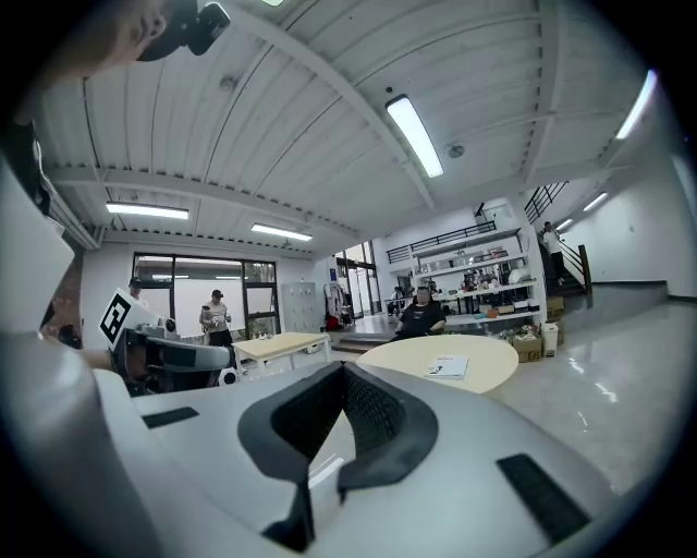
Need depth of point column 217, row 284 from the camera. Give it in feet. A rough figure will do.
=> 11 feet
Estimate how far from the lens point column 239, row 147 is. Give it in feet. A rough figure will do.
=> 4 feet
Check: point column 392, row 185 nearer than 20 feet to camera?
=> Yes
